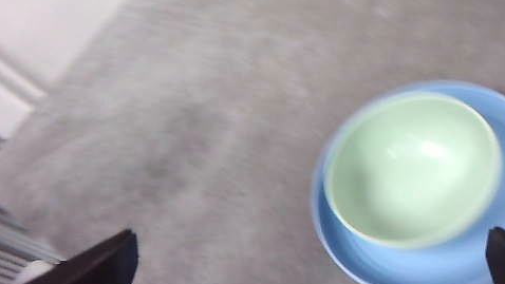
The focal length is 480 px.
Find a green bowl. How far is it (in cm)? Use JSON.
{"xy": [412, 167], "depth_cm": 42.9}
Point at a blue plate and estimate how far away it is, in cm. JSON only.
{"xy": [445, 272], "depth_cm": 36.9}
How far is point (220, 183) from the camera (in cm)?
52.0
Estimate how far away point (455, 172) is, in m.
0.407
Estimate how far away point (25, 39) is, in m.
1.272
